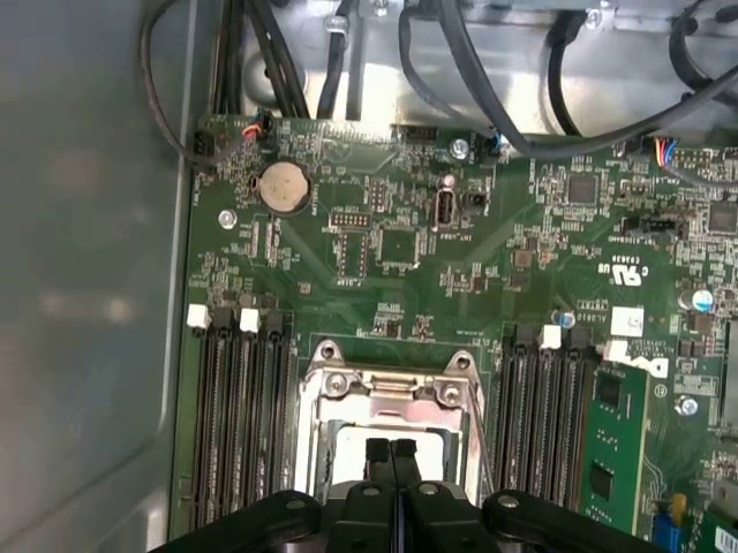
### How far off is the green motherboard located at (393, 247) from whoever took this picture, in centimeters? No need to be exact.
That's 19 centimeters.

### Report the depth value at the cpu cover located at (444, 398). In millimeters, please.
Looks like 182 millimeters.

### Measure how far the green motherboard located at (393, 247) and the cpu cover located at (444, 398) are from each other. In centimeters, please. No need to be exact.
I get 6 centimeters.

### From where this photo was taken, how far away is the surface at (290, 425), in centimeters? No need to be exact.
It's roughly 19 centimeters from the lens.

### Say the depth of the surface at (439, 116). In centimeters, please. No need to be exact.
20 centimeters.

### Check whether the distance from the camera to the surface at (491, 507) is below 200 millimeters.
Yes

